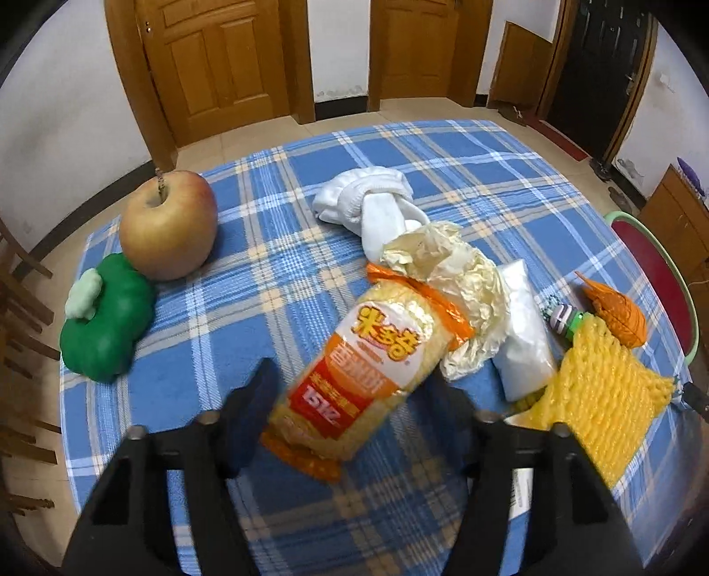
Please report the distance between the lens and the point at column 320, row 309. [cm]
around 14.6 centimeters

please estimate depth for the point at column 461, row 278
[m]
around 0.105 meters

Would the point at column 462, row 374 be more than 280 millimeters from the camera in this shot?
no

